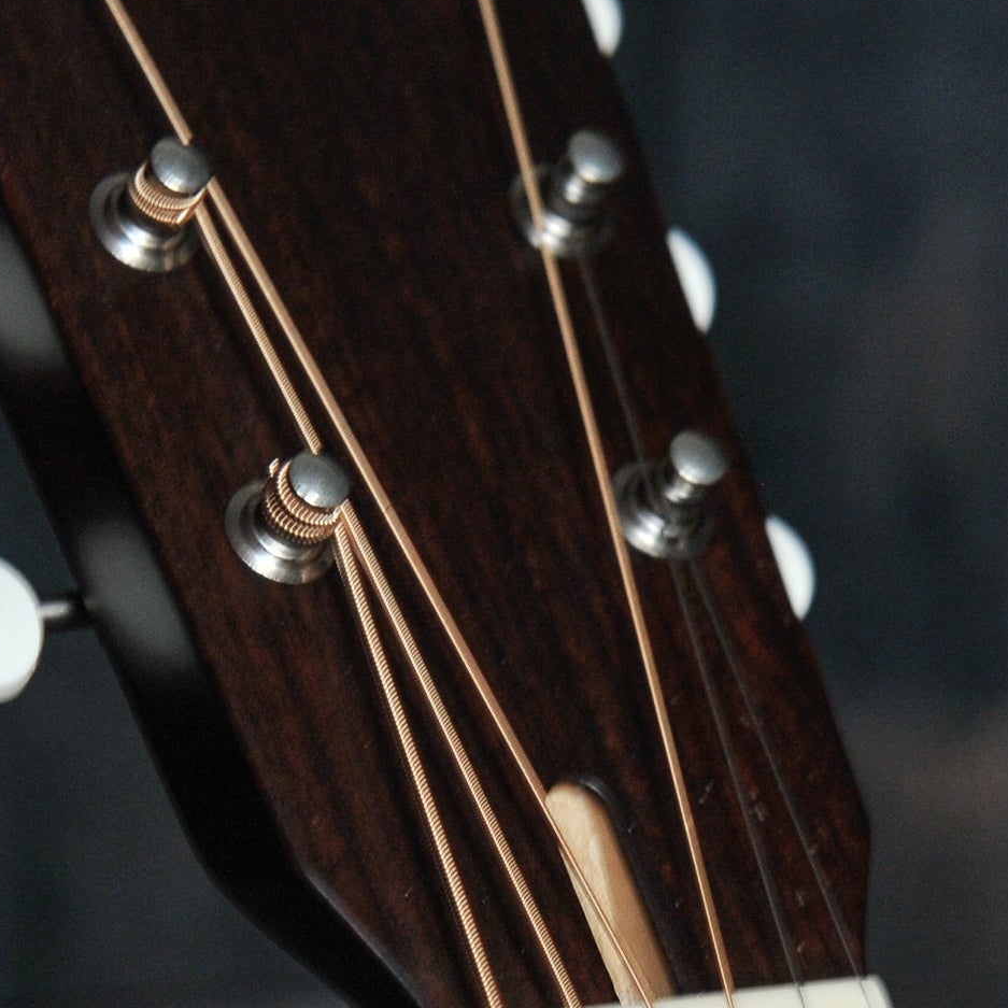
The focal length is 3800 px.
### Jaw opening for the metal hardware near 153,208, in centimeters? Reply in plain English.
Side to side, the width of the metal hardware near 153,208 is about 1.1 cm.

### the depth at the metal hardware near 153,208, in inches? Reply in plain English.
In this image, the depth of the metal hardware near 153,208 is roughly 15.0 in.

